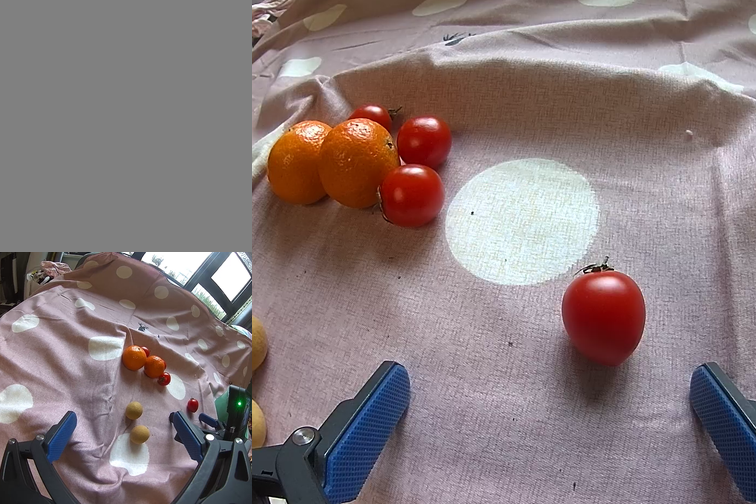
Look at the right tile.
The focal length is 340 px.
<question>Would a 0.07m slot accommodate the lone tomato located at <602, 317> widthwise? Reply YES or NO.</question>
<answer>YES.</answer>
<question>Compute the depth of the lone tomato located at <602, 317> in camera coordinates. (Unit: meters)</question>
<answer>Approximately 0.099m.</answer>
